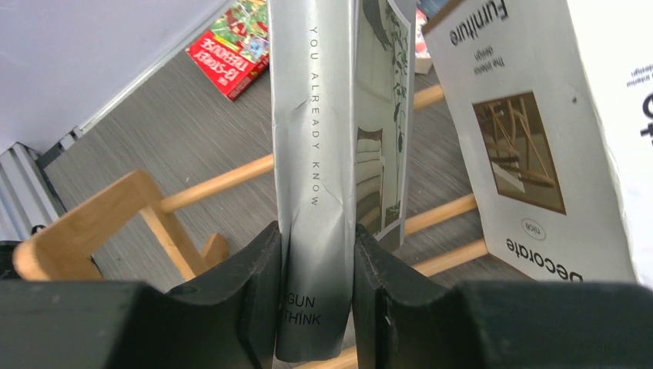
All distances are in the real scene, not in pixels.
- Measure pixel (541, 258) to pixel (254, 145), straight line. No need to be exact.
- About 14 in.
- What's the as-the-crow-flies distance from pixel (242, 186) to pixel (24, 161)? No need to be exact.
- About 16 in.
- Is the distance from the camera to pixel (254, 145) greater than the distance to pixel (541, 258)? Yes or no?
- Yes.
